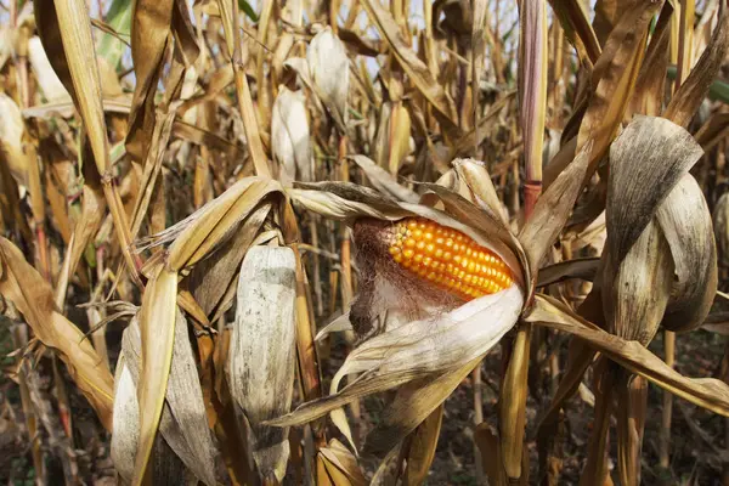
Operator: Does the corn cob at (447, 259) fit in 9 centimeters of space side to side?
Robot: yes
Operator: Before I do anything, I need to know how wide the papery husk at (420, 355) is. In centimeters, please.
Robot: 7.9 centimeters
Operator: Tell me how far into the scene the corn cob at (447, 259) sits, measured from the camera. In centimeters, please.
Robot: 82.0 centimeters
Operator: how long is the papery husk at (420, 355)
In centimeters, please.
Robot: 25.6 centimeters
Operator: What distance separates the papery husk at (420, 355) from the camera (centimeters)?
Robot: 79.9 centimeters
